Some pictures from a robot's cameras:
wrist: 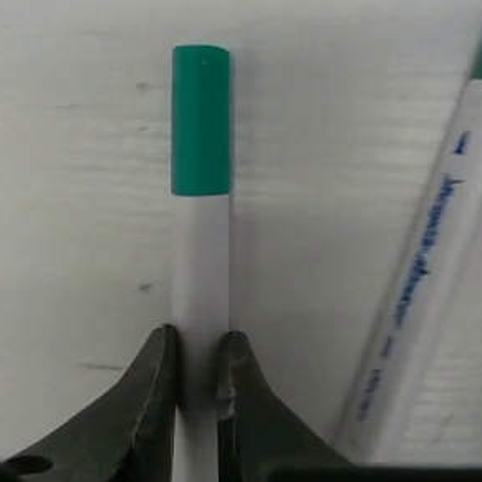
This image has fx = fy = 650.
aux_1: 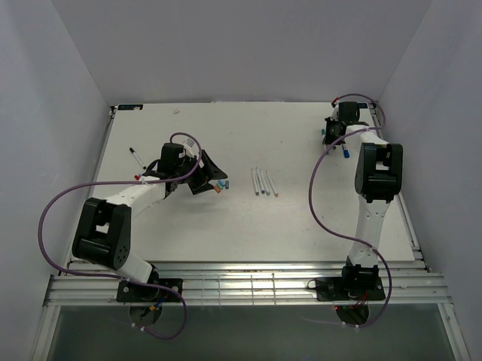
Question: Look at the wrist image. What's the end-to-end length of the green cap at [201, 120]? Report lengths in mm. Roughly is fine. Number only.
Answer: 30

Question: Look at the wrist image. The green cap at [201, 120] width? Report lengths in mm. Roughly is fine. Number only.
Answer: 12

